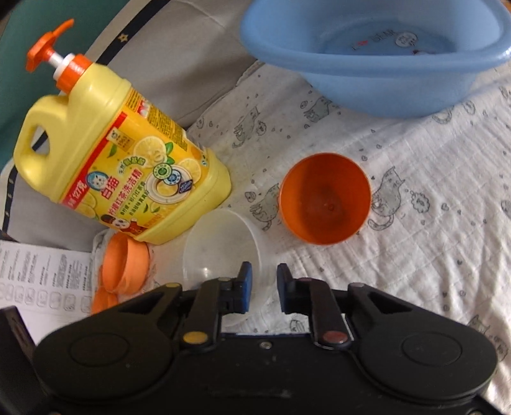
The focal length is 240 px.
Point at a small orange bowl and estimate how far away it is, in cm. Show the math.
Position in the image: (324, 197)
Endpoints: (325, 152), (325, 245)
Apparent span = 245 - 152 = 93 px
Actual span ≈ 6.6 cm
Distance = focal length × actual span / apparent span = 240 × 6.6 / 93 = 17.0 cm
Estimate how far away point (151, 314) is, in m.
0.06
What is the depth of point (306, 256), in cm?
18.6
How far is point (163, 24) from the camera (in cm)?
22.4
